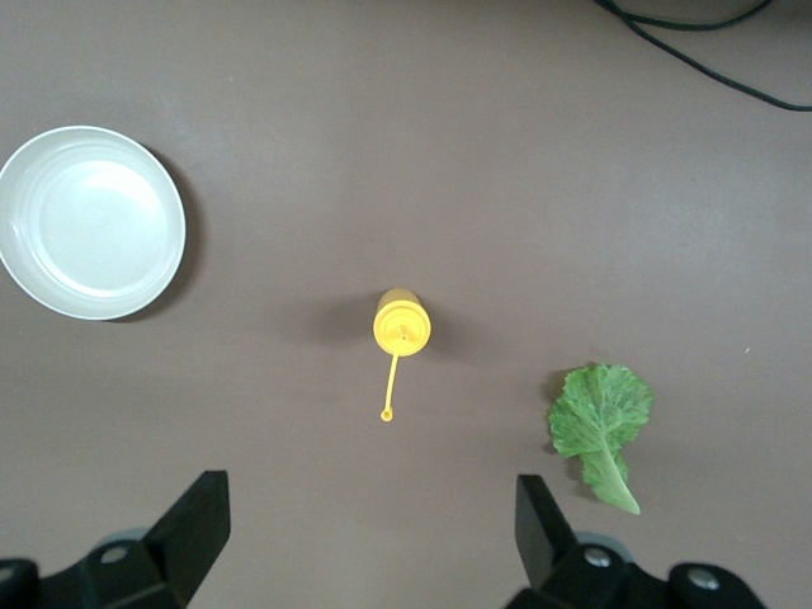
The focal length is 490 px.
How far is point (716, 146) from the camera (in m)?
0.536
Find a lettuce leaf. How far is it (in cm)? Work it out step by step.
Pixel: (599, 414)
Edge pixels: (591, 490), (605, 364)
Apparent size = sqrt((605 - 591)^2 + (490 - 364)^2) = 127 px
Real size ≈ 14.6 cm
Distance from the camera = focal length * real size / apparent size = 490 * 14.6 / 127 = 56.3 cm
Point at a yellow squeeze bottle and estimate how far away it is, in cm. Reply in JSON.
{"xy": [400, 321], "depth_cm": 39.9}
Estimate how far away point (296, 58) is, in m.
0.514
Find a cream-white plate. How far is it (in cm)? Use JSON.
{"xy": [91, 222], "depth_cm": 52.5}
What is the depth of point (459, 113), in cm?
52.5
